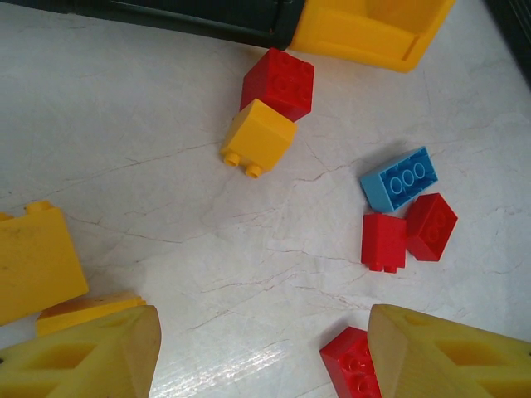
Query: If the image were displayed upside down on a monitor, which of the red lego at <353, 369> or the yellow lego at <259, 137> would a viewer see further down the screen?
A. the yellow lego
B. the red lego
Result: A
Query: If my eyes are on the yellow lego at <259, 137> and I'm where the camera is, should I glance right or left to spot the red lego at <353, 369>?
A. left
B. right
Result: B
